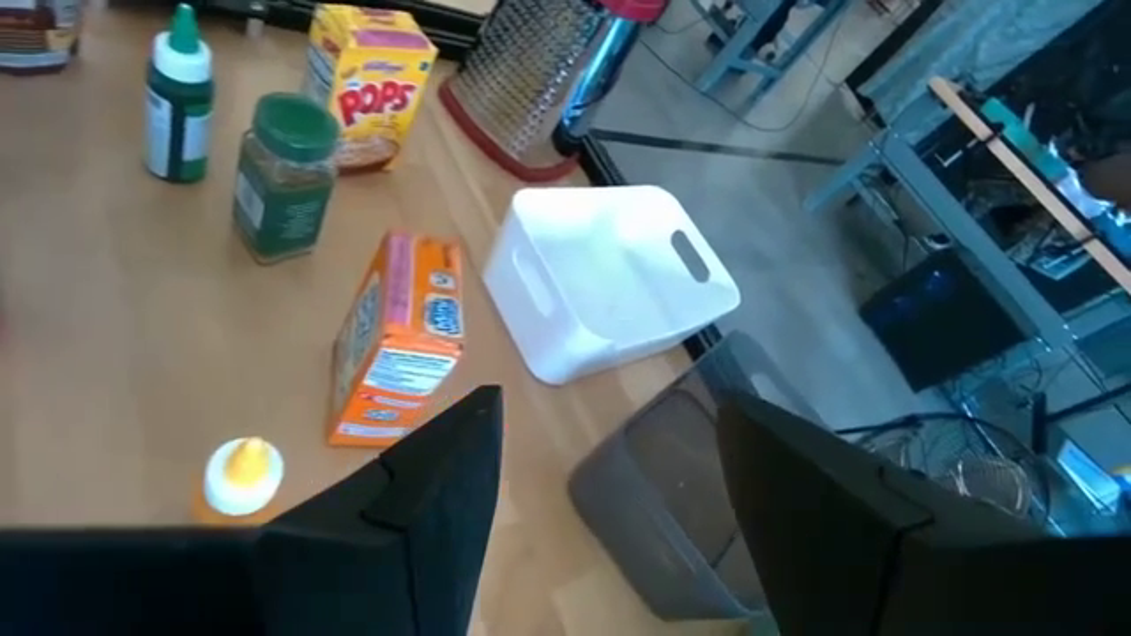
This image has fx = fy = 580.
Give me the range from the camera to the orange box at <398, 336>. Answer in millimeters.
It's roughly 263 mm from the lens.
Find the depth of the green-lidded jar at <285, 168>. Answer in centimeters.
It's about 32.7 cm away.
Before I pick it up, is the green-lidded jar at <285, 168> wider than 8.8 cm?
no
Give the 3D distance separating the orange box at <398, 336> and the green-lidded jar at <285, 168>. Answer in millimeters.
~141 mm
